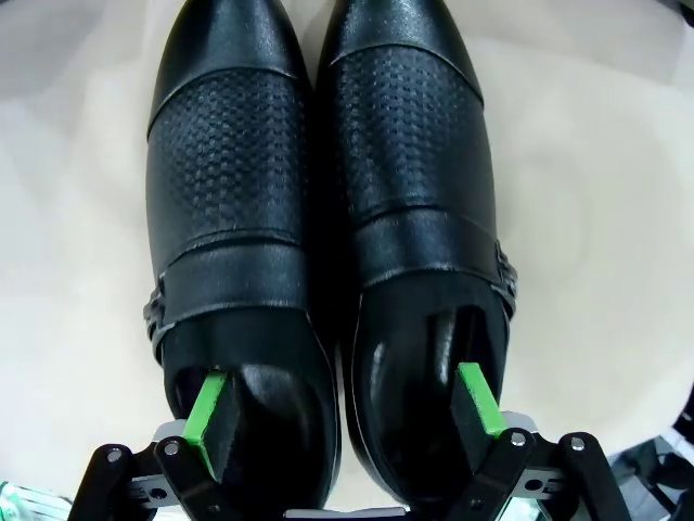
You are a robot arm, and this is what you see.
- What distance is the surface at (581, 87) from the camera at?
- 20.9 cm
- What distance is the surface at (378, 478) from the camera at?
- 14.1 cm
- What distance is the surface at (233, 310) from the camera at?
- 12.4 cm
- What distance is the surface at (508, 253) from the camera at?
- 23.1 cm
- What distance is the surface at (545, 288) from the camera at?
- 24.0 cm
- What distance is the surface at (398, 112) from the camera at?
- 14.5 cm
